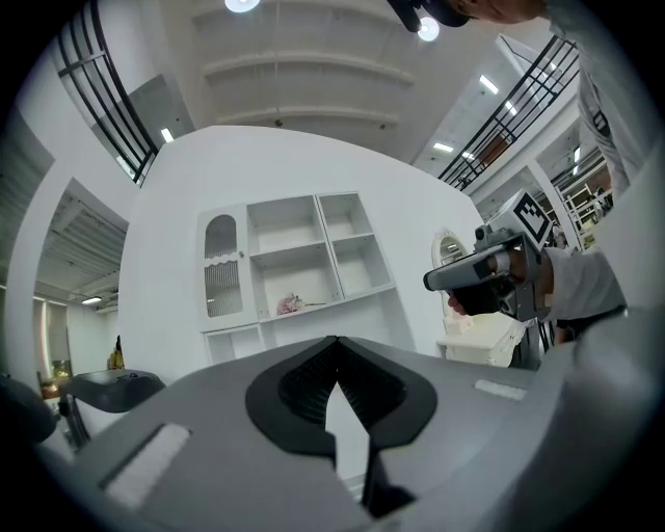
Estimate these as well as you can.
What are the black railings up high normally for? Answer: Keeping people from falling
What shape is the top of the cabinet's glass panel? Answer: The top of the panel is a rounded arch.
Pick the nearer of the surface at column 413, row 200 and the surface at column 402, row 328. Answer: The surface at column 402, row 328 is closer to the camera.
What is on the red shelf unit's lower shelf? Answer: The shelf unit is white; it holds something pinkish.
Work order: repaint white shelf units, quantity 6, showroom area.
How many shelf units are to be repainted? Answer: 6 shelf units
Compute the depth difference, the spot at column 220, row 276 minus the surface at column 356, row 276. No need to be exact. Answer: My estimate is -372 mm.
